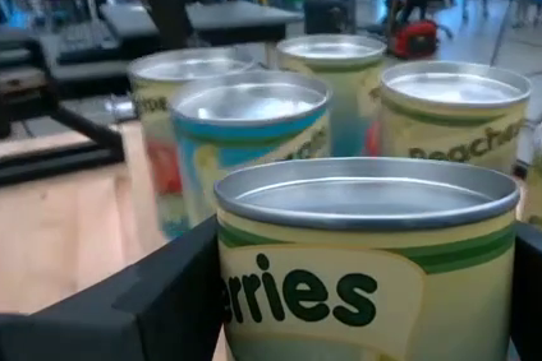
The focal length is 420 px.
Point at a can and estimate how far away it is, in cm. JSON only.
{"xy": [367, 259], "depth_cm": 6.8}
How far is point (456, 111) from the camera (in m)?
0.164
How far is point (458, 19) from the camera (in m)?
4.849
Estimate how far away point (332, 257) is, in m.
0.069
